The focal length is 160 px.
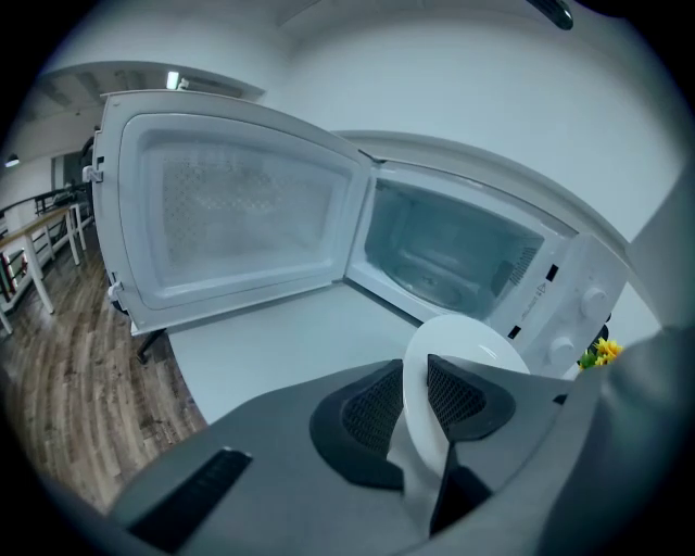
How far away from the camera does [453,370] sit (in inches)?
2.49

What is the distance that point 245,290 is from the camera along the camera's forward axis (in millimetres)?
203

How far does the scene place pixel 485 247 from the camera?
1.271ft

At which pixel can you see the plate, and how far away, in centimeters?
(470, 345), 11.3 centimeters

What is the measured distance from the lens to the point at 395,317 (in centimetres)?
30.7

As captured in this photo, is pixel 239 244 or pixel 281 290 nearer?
pixel 239 244

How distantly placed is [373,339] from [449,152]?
52.04 inches

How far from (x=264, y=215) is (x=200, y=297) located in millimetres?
130

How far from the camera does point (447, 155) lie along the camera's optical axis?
893mm

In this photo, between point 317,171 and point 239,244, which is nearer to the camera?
point 239,244

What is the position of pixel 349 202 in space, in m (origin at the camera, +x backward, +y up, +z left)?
(-0.263, 0.127, 0.005)

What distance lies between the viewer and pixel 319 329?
235mm

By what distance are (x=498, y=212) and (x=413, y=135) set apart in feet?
3.754

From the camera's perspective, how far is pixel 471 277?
17.00 inches

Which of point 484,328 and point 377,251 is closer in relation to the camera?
point 484,328

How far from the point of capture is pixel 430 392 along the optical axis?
77 mm

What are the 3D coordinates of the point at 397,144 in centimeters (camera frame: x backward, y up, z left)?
(-104.3, 102.5, -35.6)

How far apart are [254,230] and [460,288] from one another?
485mm
